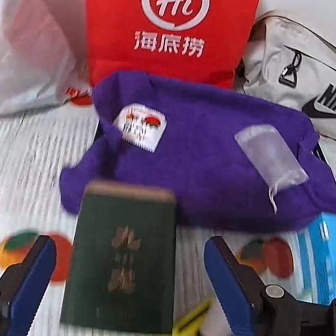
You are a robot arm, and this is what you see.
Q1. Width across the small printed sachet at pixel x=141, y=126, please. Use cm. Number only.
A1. 6.4

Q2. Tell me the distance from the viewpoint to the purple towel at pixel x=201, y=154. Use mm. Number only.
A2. 322

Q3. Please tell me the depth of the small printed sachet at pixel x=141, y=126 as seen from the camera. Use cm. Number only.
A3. 33.3

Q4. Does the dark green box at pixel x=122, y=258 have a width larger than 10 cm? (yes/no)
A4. No

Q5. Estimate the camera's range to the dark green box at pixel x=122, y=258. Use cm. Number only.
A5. 17.9

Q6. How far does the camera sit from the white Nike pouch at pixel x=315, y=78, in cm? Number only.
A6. 32.5

